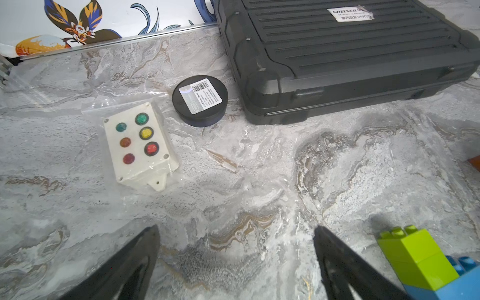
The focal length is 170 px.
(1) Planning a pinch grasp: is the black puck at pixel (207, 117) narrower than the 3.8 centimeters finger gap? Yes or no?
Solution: No
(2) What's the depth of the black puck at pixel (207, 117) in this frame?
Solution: I'd estimate 0.235 meters.
